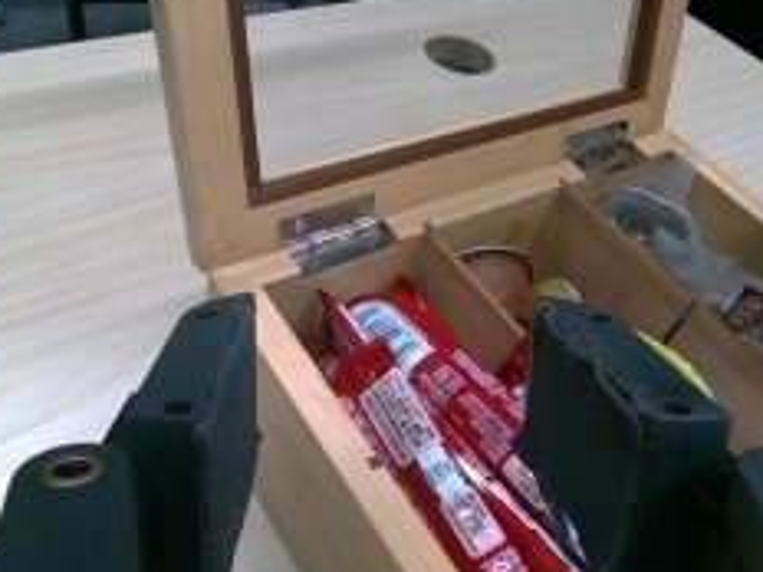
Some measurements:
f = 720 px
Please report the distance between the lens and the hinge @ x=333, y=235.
Depth: 0.243 m.
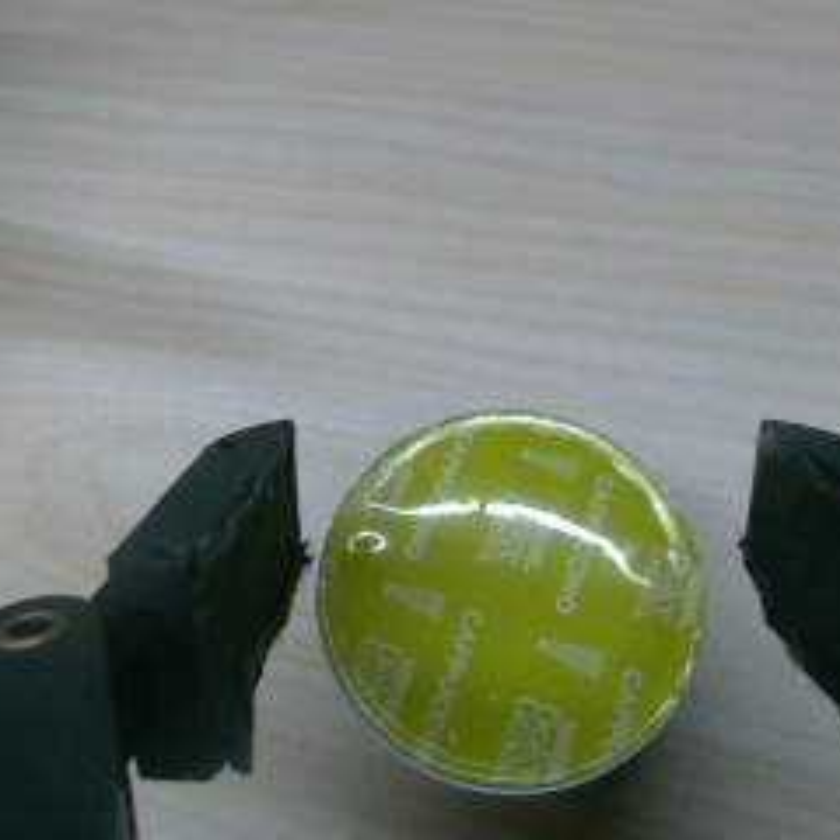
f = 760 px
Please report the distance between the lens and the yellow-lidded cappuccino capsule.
Depth: 0.100 m.
